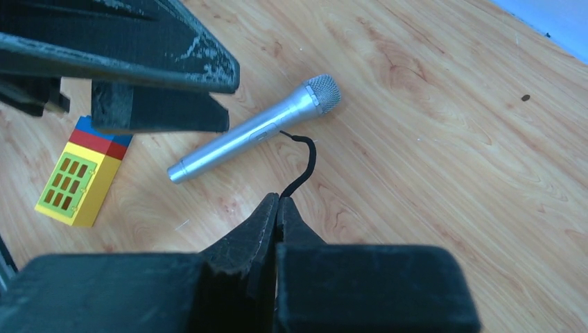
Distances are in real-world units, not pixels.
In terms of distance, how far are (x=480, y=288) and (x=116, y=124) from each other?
0.37 m

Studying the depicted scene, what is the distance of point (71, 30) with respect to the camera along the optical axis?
3.78 inches

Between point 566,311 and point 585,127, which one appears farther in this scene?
point 585,127

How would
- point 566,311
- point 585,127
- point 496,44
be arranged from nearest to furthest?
point 566,311, point 585,127, point 496,44

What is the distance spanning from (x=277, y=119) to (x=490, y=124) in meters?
0.25

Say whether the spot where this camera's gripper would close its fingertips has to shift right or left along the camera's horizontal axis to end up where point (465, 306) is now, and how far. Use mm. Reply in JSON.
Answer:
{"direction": "right", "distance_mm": 24}

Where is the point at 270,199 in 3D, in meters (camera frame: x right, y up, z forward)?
(-0.010, -0.016, 0.140)

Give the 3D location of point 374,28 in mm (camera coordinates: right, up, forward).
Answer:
(113, 184, 401)

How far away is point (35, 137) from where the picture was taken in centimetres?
44.4

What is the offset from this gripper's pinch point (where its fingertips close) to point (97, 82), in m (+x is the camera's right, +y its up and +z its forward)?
(-0.107, 0.066, 0.022)

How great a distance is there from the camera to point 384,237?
340mm

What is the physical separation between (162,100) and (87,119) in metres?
0.30

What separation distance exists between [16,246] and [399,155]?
1.724ft

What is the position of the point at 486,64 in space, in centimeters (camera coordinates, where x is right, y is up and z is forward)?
(24.3, 12.5, 36.7)

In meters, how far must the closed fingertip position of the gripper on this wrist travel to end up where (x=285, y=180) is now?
0.22

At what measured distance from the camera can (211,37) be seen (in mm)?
111

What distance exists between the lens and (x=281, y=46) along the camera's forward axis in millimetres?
416

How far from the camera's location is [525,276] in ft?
1.02

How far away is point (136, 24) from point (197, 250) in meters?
0.31

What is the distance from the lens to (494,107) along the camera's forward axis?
35.4cm

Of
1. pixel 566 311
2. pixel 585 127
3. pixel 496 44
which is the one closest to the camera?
pixel 566 311

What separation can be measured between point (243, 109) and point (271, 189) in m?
0.12

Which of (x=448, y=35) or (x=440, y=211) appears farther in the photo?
(x=448, y=35)

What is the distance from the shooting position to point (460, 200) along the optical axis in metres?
0.34

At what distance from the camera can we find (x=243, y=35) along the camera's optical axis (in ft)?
1.41

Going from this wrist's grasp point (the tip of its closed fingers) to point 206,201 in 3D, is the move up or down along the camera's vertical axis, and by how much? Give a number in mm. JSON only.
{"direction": "down", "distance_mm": 29}

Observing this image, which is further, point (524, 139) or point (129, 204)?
point (129, 204)
